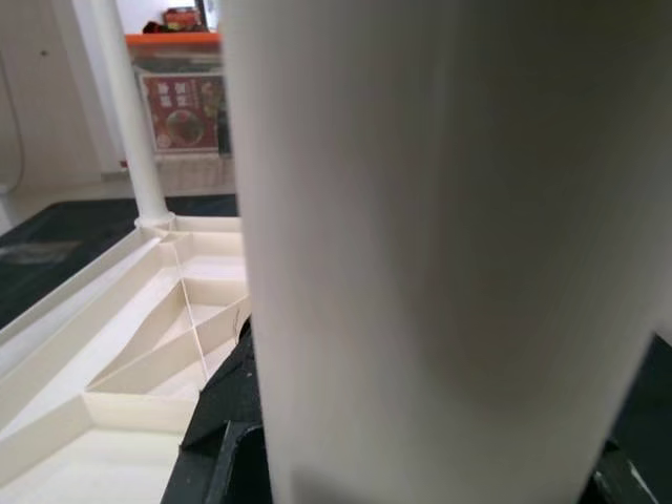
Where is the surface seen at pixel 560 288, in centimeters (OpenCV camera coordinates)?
(2.7, 0.4, 5.2)

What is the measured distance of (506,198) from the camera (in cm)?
4.8

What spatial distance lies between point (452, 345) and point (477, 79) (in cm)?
3.3

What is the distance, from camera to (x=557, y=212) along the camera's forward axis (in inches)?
1.89

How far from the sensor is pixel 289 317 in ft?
0.20

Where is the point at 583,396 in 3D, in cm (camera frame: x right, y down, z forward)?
(3.4, 2.0, 6.0)

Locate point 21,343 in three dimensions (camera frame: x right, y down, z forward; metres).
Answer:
(-0.281, 0.081, 0.371)

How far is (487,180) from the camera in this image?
0.154 feet

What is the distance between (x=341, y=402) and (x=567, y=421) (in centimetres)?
3.2

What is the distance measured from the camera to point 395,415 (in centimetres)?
6.3

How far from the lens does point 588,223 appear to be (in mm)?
49

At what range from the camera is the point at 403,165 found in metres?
0.05

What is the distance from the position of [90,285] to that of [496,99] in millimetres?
503

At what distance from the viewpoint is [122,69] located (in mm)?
523

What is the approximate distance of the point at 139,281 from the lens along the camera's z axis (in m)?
0.47

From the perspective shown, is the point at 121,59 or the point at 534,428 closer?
the point at 534,428

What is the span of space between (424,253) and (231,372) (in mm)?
45

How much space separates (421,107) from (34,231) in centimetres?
83.5

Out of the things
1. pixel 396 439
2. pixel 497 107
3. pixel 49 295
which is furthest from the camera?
pixel 49 295

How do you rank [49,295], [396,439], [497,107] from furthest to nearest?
[49,295] > [396,439] > [497,107]

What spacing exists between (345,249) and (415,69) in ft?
0.07

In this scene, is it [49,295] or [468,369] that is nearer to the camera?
[468,369]

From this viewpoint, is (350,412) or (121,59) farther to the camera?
(121,59)
